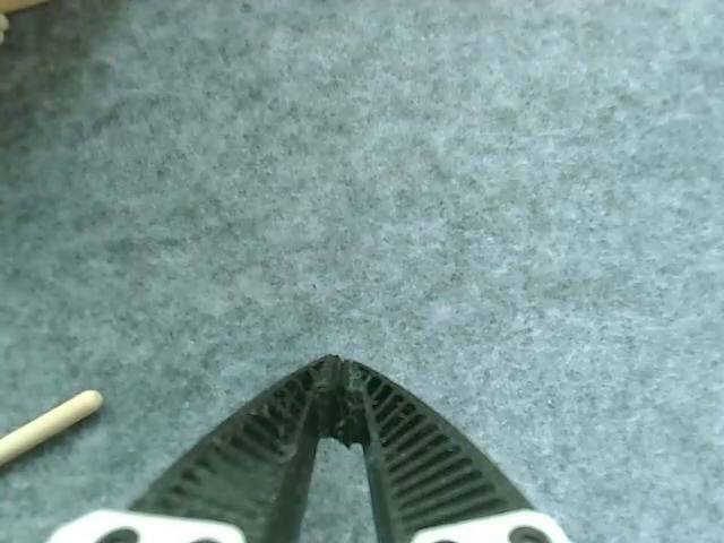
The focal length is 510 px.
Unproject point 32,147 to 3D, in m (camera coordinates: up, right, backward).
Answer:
(0.036, -0.100, -0.149)

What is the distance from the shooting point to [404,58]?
0.15 m

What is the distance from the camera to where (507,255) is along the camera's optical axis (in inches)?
5.61

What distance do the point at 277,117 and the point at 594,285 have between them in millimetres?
102

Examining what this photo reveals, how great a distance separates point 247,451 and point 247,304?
0.198ft

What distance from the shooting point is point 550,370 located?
0.14m

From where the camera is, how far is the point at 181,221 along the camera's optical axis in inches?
5.71

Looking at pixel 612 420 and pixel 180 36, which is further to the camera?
pixel 180 36

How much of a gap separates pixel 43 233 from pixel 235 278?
0.06 meters

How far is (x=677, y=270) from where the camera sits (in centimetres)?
14.1

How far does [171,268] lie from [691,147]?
15.2 centimetres

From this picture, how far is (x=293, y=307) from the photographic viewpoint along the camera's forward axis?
0.14m

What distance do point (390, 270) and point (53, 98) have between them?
0.369 feet

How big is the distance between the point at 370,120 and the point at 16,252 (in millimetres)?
107

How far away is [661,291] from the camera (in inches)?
5.53

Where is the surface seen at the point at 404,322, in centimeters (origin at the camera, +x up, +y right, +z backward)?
(-1.4, 0.8, -14.0)

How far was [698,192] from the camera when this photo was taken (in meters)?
0.14

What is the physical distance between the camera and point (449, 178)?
146mm

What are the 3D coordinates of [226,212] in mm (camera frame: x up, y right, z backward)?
(17, -42, -145)

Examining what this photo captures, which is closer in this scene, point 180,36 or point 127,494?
point 127,494
